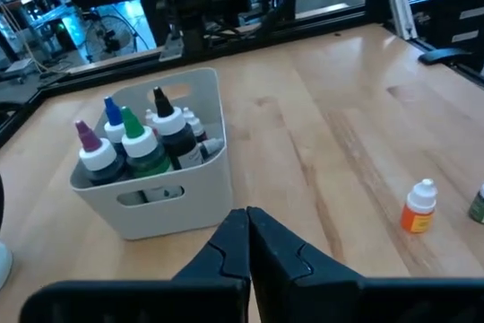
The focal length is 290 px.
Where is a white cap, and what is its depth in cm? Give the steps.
Location: (422, 196)
Endpoints: (421, 181), (421, 213)
Size in pixels = 213 − 181 = 32 px
Actual size ≈ 2.3 cm
Distance = focal length × actual size / size in pixels = 290 × 2.3 / 32 = 20.8 cm
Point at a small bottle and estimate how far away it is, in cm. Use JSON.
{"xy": [416, 213], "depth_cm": 21.7}
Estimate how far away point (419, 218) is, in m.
0.22
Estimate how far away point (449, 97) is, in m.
0.35
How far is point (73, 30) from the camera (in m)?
4.36
